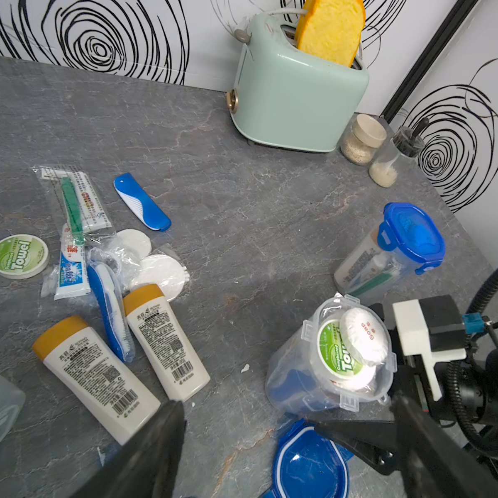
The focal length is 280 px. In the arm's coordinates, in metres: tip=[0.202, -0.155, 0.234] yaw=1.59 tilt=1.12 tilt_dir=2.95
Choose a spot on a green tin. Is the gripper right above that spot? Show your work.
Green tin: at (336, 353)
Spot straight below the gripper: (190, 441)
Offset right in the picture ≈ 0.082 m
Offset up in the picture ≈ 0.050 m
Picture right, in the arm's axes = (cos(yaw), sin(yaw)) = (cos(1.59), sin(1.59)) = (-0.019, 1.000)
Picture up, in the arm's axes = (-sin(yaw), cos(yaw)) = (-1.000, -0.019)
Move = offset right · picture right + offset up · picture up = 0.082 · (-0.019, 1.000) + 0.050 · (-1.000, -0.019) = (-0.052, 0.081) m
New position = tip + move = (0.202, -0.155) + (-0.052, 0.081) = (0.150, -0.074) m
Length of the move = √((-0.052)² + 0.081²) = 0.096 m
Lined up (within 0.02 m)? 0.096 ≥ 0.02, so no
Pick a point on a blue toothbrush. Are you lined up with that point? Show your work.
Blue toothbrush: at (111, 311)
Spot straight below the gripper: (190, 441)
Offset right in the picture ≈ -0.100 m
Offset up in the picture ≈ 0.103 m
Picture right, in the arm's axes = (cos(yaw), sin(yaw)) = (cos(1.59), sin(1.59)) = (-0.019, 1.000)
Picture up, in the arm's axes = (-sin(yaw), cos(yaw)) = (-1.000, -0.019)
Move = offset right · picture right + offset up · picture up = -0.100 · (-0.019, 1.000) + 0.103 · (-1.000, -0.019) = (-0.101, -0.102) m
New position = tip + move = (0.202, -0.155) + (-0.101, -0.102) = (0.101, -0.257) m
Length of the move = √((-0.101)² + (-0.102)²) = 0.144 m
Lined up (within 0.02 m)? 0.144 ≥ 0.02, so no
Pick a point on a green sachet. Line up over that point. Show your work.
Green sachet: at (74, 202)
Spot straight below the gripper: (190, 441)
Offset right in the picture ≈ -0.172 m
Offset up in the picture ≈ 0.213 m
Picture right, in the arm's axes = (cos(yaw), sin(yaw)) = (cos(1.59), sin(1.59)) = (-0.019, 1.000)
Picture up, in the arm's axes = (-sin(yaw), cos(yaw)) = (-1.000, -0.019)
Move = offset right · picture right + offset up · picture up = -0.172 · (-0.019, 1.000) + 0.213 · (-1.000, -0.019) = (-0.210, -0.176) m
New position = tip + move = (0.202, -0.155) + (-0.210, -0.176) = (-0.008, -0.331) m
Length of the move = √((-0.210)² + (-0.176)²) = 0.274 m
Lined up before moving (within 0.02 m)? 0.274 ≥ 0.02, so no
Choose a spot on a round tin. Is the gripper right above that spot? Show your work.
Round tin: at (18, 256)
Spot straight below the gripper: (190, 441)
Offset right in the picture ≈ -0.199 m
Offset up in the picture ≈ 0.147 m
Picture right, in the arm's axes = (cos(yaw), sin(yaw)) = (cos(1.59), sin(1.59)) = (-0.019, 1.000)
Picture up, in the arm's axes = (-sin(yaw), cos(yaw)) = (-1.000, -0.019)
Move = offset right · picture right + offset up · picture up = -0.199 · (-0.019, 1.000) + 0.147 · (-1.000, -0.019) = (-0.143, -0.202) m
New position = tip + move = (0.202, -0.155) + (-0.143, -0.202) = (0.059, -0.357) m
Length of the move = √((-0.143)² + (-0.202)²) = 0.247 m
Lined up (within 0.02 m)? 0.247 ≥ 0.02, so no
